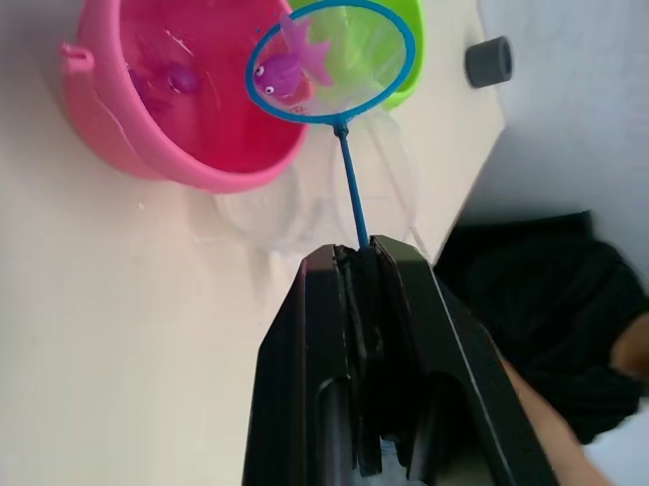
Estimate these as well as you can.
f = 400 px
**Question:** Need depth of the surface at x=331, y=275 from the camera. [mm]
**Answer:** Approx. 70 mm

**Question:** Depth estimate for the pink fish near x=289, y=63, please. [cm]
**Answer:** Approx. 18.9 cm

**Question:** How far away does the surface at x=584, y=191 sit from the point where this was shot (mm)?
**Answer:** Approx. 797 mm

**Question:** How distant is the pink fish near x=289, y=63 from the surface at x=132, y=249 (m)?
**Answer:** Approx. 0.142 m

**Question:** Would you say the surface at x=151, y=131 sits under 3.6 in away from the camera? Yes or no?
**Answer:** No

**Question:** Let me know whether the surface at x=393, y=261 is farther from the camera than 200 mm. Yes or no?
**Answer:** No

